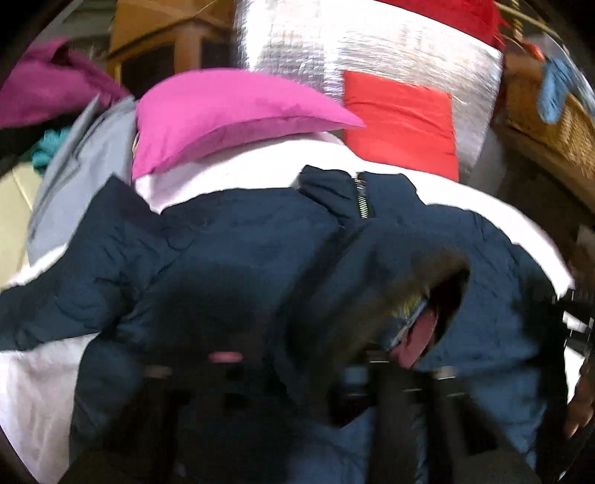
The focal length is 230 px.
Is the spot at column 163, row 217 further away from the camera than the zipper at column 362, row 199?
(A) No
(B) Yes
(A) No

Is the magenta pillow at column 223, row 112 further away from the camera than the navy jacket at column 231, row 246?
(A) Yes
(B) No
(A) Yes

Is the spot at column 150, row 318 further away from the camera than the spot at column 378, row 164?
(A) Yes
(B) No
(B) No

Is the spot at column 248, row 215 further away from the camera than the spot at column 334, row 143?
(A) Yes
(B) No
(B) No

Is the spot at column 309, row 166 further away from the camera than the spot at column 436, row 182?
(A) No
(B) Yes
(A) No

